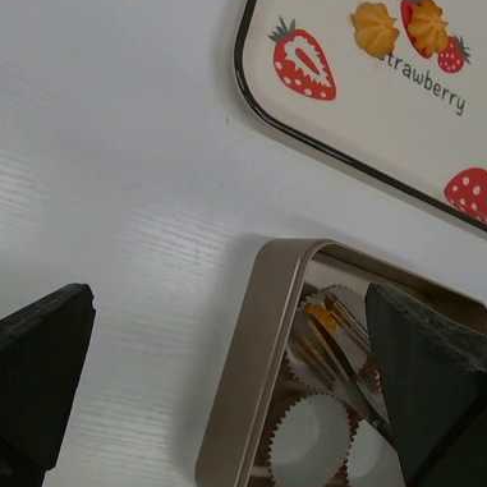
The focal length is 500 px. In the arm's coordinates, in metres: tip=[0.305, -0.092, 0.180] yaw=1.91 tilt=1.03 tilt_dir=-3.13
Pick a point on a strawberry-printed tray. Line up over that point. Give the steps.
Strawberry-printed tray: at (407, 49)
Spot straight below the gripper: (103, 280)
Gap right in the image ≈ 0.243 m
Gap up in the image ≈ 0.187 m
Image right, in the arm's axes = (cos(yaw), sin(yaw)) = (cos(1.91), sin(1.91)) = (-0.333, 0.943)
Image up, in the arm's axes = (-sin(yaw), cos(yaw)) = (-0.943, -0.333)
Move = gap right × image right + gap up × image up = 0.243 × (-0.333, 0.943) + 0.187 × (-0.943, -0.333) = (-0.257, 0.167) m
Goal = tip + move = (0.305, -0.092) + (-0.257, 0.167) = (0.048, 0.075) m
Length of the move = √((-0.257)² + 0.167²) = 0.306 m
Lined up before the move (within 0.02 m)? 0.306 ≥ 0.02, so no
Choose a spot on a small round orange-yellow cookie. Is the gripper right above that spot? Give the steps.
Small round orange-yellow cookie: at (376, 33)
Spot straight below the gripper: (103, 280)
Gap right in the image ≈ 0.207 m
Gap up in the image ≈ 0.191 m
Image right, in the arm's axes = (cos(yaw), sin(yaw)) = (cos(1.91), sin(1.91)) = (-0.333, 0.943)
Image up, in the arm's axes = (-sin(yaw), cos(yaw)) = (-0.943, -0.333)
Move = gap right × image right + gap up × image up = 0.207 × (-0.333, 0.943) + 0.191 × (-0.943, -0.333) = (-0.249, 0.132) m
Goal = tip + move = (0.305, -0.092) + (-0.249, 0.132) = (0.056, 0.040) m
Length of the move = √((-0.249)² + 0.132²) = 0.282 m
Lined up (within 0.02 m)? 0.282 ≥ 0.02, so no
